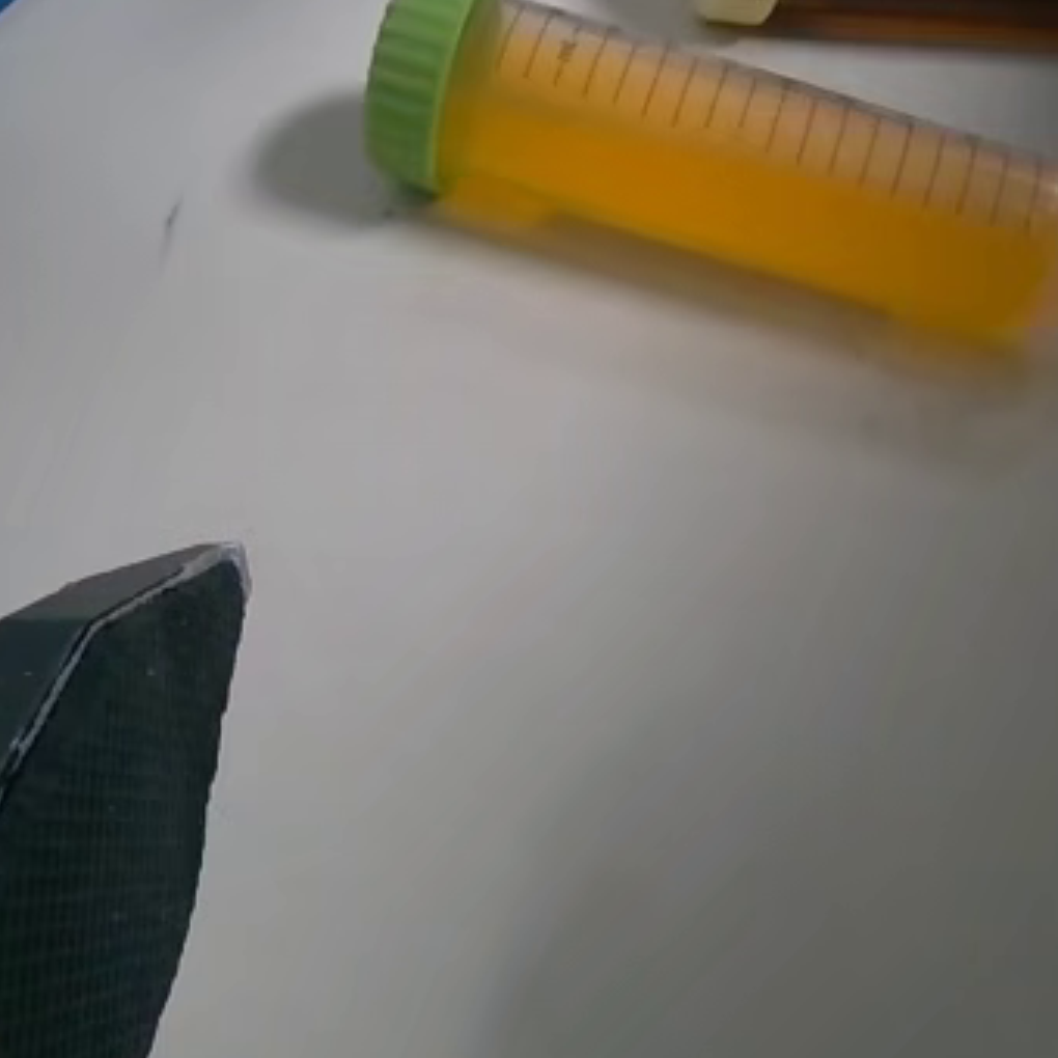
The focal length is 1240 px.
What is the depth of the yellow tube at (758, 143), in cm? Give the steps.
Real size ~ 2.8 cm
Endpoints: (718, 261), (781, 78)
Size in the image = sqrt((781 - 718)**2 + (261 - 78)**2) = 194 px
Distance from the camera = focal length * real size / size in the image = 1240 * 2.8 / 194 = 17.9 cm
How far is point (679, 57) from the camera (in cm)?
18.2
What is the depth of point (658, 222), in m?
0.180
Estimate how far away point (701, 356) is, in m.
0.177
